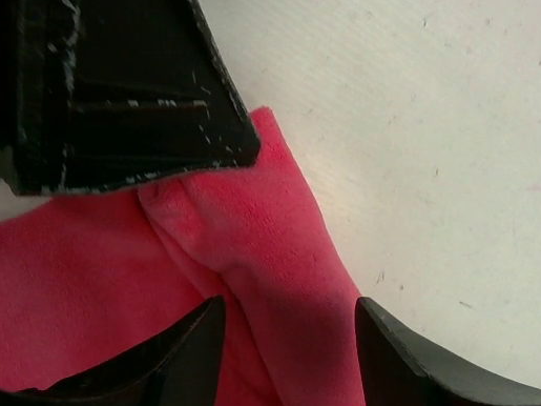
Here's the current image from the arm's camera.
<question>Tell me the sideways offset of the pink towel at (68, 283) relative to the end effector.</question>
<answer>8.7 cm left</answer>
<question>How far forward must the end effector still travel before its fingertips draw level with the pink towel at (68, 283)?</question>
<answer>About 1.4 cm</answer>
